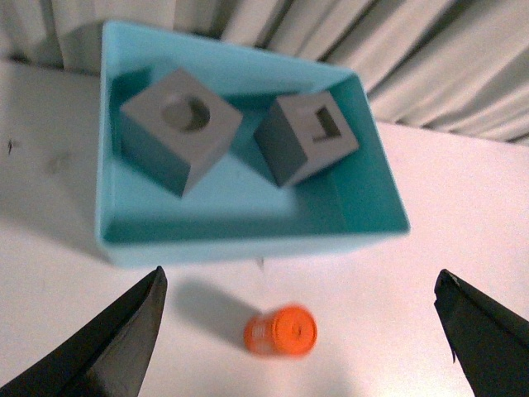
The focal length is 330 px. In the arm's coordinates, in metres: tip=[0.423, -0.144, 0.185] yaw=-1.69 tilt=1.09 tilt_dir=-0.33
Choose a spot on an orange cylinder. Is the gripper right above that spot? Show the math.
Orange cylinder: at (285, 331)
Spot straight below the gripper: (163, 353)
Gap right in the picture: about 0.088 m
Gap up in the picture: about 0.015 m
Picture right, in the arm's axes = (cos(yaw), sin(yaw)) = (cos(-1.69), sin(-1.69)) = (-0.119, -0.993)
Picture up, in the arm's axes = (-sin(yaw), cos(yaw)) = (0.993, -0.119)
Move = gap right * picture right + gap up * picture up = 0.088 * (-0.119, -0.993) + 0.015 * (0.993, -0.119) = (0.004, -0.089) m
New position = tip + move = (0.423, -0.144) + (0.004, -0.089) = (0.427, -0.233) m
Length of the move = sqrt(0.004^2 + (-0.089)^2) = 0.089 m
Lined up (within 0.02 m)? 0.089 >= 0.02, so no
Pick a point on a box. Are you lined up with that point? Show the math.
Box: at (136, 207)
Spot straight below the gripper: (163, 353)
Gap right in the picture: about -0.054 m
Gap up in the picture: about 0.141 m
Picture right, in the arm's axes = (cos(yaw), sin(yaw)) = (cos(-1.69), sin(-1.69)) = (-0.119, -0.993)
Picture up, in the arm's axes = (-sin(yaw), cos(yaw)) = (0.993, -0.119)
Move = gap right * picture right + gap up * picture up = -0.054 * (-0.119, -0.993) + 0.141 * (0.993, -0.119) = (0.146, 0.037) m
New position = tip + move = (0.423, -0.144) + (0.146, 0.037) = (0.569, -0.107) m
Length of the move = sqrt(0.146^2 + 0.037^2) = 0.151 m
Lined up (within 0.02 m)? 0.151 >= 0.02, so no
